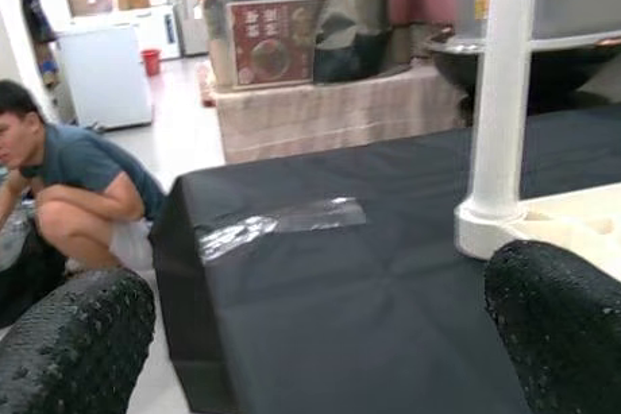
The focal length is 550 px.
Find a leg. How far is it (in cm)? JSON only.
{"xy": [81, 235], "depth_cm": 146.8}
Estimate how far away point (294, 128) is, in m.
1.26
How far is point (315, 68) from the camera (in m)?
1.23
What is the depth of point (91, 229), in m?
1.48
